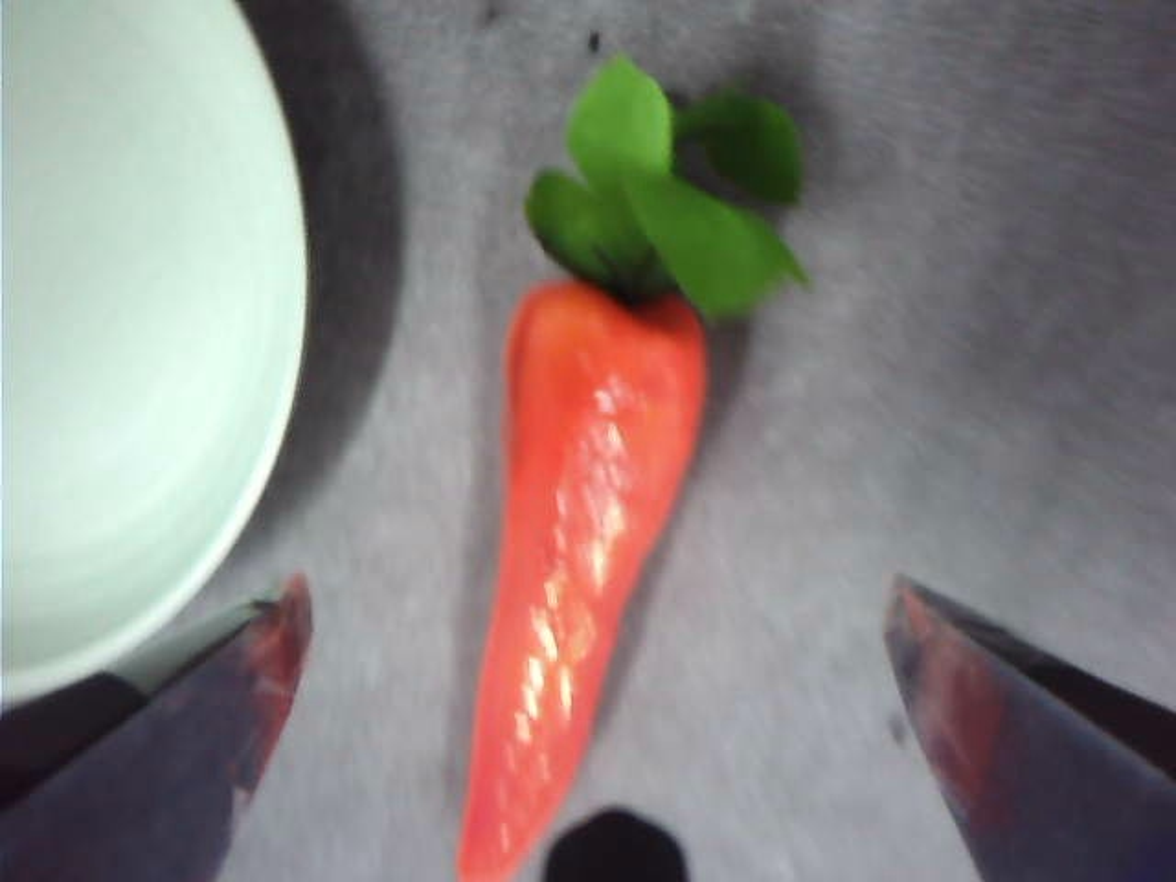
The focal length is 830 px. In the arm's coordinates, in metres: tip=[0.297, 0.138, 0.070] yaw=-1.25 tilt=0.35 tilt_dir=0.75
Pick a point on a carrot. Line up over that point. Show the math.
Carrot: at (588, 495)
Where the gripper would land: (626, 557)
Gap right in the picture ~ -0.007 m
Gap up in the picture ~ 0.013 m
Picture right, in the arm's axes = (cos(yaw), sin(yaw)) = (cos(-1.25), sin(-1.25)) = (0.315, -0.949)
Picture up, in the arm's axes = (-sin(yaw), cos(yaw)) = (0.949, 0.315)
Move = gap right * picture right + gap up * picture up = -0.007 * (0.315, -0.949) + 0.013 * (0.949, 0.315) = (0.010, 0.011) m
Target = tip + move = (0.297, 0.138) + (0.010, 0.011) = (0.307, 0.149) m
Distance to move = sqrt(0.010**2 + 0.011**2) = 0.015 m
Lined up before moving (within 0.02 m)? 0.015 < 0.02, so yes
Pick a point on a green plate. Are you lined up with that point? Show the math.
Green plate: at (129, 331)
Where the gripper would land: (626, 557)
Gap right in the picture ~ -0.130 m
Gap up in the picture ~ 0.046 m
Picture right, in the arm's axes = (cos(yaw), sin(yaw)) = (cos(-1.25), sin(-1.25)) = (0.315, -0.949)
Picture up, in the arm's axes = (-sin(yaw), cos(yaw)) = (0.949, 0.315)
Move = gap right * picture right + gap up * picture up = -0.130 * (0.315, -0.949) + 0.046 * (0.949, 0.315) = (0.003, 0.138) m
Target = tip + move = (0.297, 0.138) + (0.003, 0.138) = (0.300, 0.276) m
Distance to move = sqrt(0.003**2 + 0.138**2) = 0.138 m
Lined up (within 0.02 m)? 0.138 >= 0.02, so no
